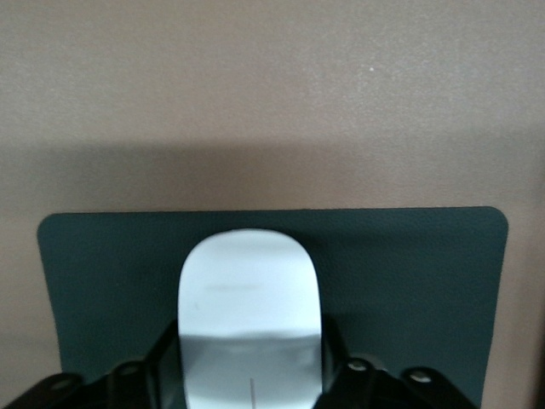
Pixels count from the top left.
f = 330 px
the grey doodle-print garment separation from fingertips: not in frame
vertical aim offset for the white mouse located at (249, 298), gripper frame: up by 0.03 meters
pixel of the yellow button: not in this picture
